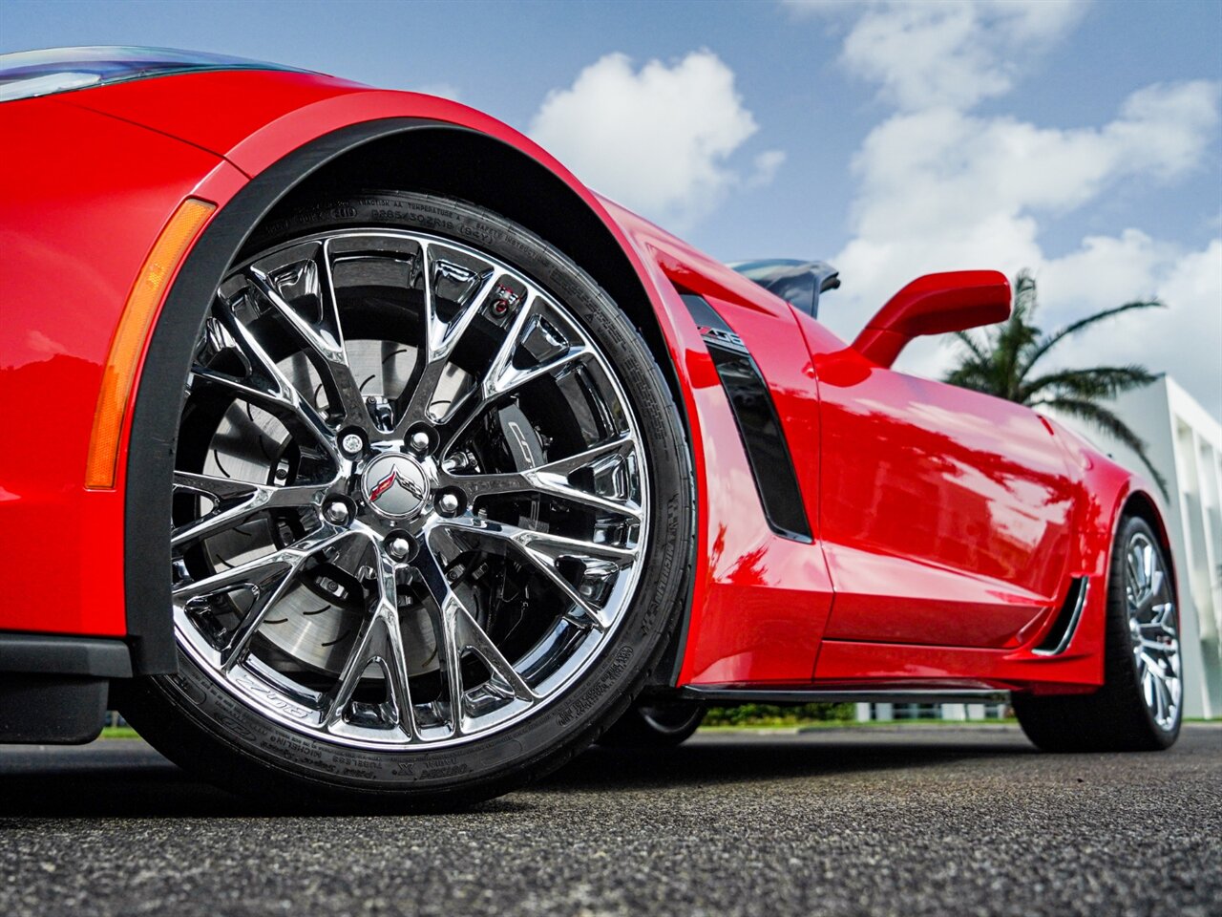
* **depth at the wheel arch at (284, 191):** 5.9 feet
* **the black tire at (537, 735) z-depth:** 6.2 feet
* **camera depth of the surface at (0, 650):** 5.3 feet
* **camera-to-wheel center cap at (395, 485) distance:** 6.1 feet
* **straight-line distance the wheel center cap at (395, 485) to the black tire at (537, 735):** 1.0 feet
